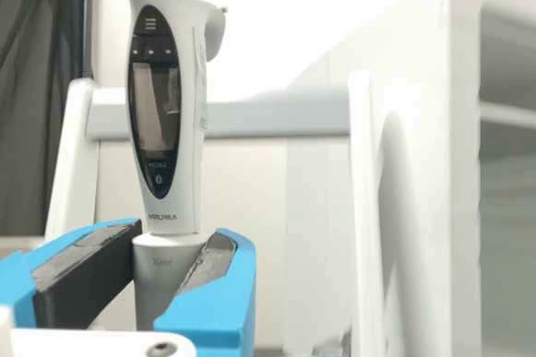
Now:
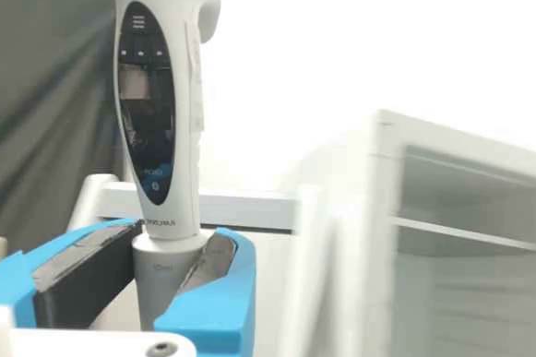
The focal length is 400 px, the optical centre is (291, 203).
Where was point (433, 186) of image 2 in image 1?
[487, 79]
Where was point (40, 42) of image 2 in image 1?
out of view
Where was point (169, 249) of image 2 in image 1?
moved
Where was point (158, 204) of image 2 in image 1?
moved
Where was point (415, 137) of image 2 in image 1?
[494, 2]
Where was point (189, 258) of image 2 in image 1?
moved
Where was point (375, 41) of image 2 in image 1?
out of view
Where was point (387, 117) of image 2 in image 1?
out of view
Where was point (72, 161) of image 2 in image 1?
[32, 101]
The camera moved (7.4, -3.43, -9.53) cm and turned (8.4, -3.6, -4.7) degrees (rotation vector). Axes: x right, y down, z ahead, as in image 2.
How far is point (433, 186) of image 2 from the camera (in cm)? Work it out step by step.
Match in image 1: (487, 79)
Lens distortion: small
Without the rotation = (487, 79) rotated by (-8.4, 3.6, 4.7) degrees = (520, 155)
Disparity in x = 520 - 433 = 87 px
Pixels from centre = 520 - 291 = 229 px
Depth = (focal length × move right - pixels from centre × move ahead) / disparity = (400 × 7.4 - 229 × (-9.53)) / 87 = (2960 - (-2182.37)) / 87 = 5142.37 / 87 = 59.1 cm
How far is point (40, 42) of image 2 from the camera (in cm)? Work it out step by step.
Match in image 1: out of view, so can't triangulate
Depth ≈ 118.5 cm
